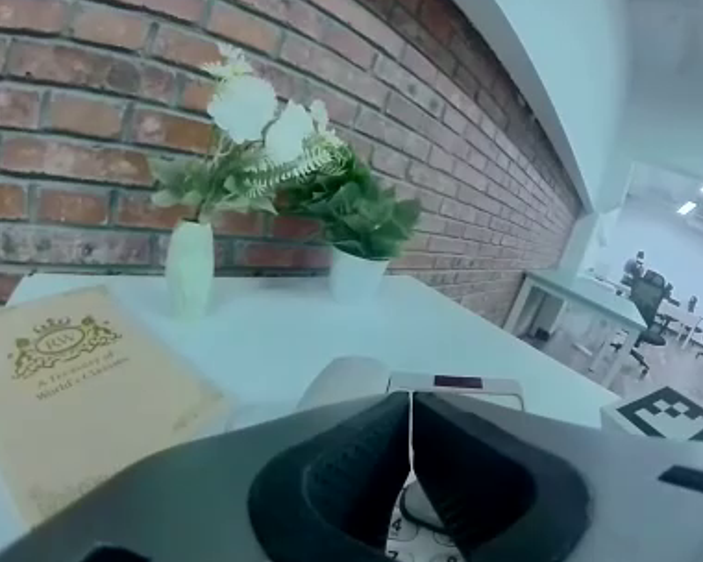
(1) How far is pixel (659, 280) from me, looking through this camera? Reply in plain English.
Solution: Estimated at 2.132 m.
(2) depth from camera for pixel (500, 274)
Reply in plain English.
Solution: Approximately 1.288 m.
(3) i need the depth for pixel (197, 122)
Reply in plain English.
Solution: Approximately 0.359 m.
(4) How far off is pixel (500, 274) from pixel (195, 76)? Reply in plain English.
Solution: They're about 1.403 m apart.
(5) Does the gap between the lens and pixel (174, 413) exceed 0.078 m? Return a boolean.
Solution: true
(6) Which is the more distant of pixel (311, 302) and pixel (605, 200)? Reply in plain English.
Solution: Pixel (605, 200) sits farther back.
